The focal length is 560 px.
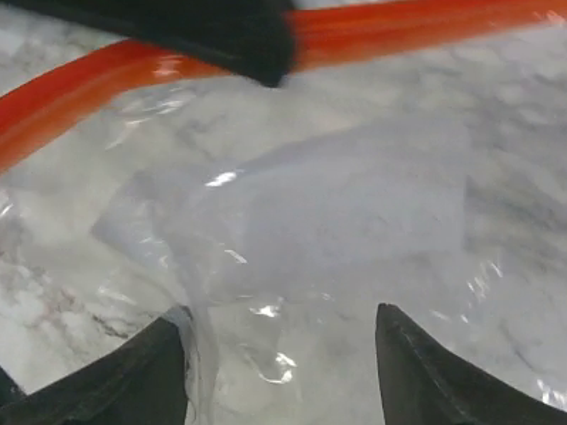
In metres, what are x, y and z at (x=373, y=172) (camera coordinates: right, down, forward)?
(0.050, -0.022, 0.309)

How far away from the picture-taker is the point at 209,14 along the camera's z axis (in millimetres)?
129

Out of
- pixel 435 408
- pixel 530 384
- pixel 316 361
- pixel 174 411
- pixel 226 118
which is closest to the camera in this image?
pixel 435 408

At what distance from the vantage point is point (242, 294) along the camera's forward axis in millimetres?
317

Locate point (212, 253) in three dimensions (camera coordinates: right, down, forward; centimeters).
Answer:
(-4.2, 2.5, 33.2)

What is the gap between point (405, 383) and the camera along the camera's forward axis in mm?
99

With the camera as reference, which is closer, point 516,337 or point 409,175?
point 516,337

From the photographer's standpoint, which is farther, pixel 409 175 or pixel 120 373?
pixel 409 175

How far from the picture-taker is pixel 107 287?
35.2 cm

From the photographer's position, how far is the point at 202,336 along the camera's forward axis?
1.044 feet

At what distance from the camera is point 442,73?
0.312 metres

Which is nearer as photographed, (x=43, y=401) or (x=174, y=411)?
(x=43, y=401)

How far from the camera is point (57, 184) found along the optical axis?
0.393 meters

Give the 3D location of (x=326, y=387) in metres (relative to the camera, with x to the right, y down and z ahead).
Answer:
(0.022, 0.090, 0.283)

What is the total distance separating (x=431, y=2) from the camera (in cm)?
13.5

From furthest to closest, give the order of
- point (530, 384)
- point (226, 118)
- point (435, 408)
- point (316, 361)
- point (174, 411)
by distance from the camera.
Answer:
point (226, 118) → point (316, 361) → point (530, 384) → point (174, 411) → point (435, 408)

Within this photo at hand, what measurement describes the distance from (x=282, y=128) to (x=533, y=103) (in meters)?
0.141

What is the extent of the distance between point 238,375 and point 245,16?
0.220 metres

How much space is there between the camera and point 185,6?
0.128m

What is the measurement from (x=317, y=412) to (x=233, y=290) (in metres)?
0.083

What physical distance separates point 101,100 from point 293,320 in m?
0.193

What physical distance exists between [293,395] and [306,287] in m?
0.058

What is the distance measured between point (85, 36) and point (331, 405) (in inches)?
12.60
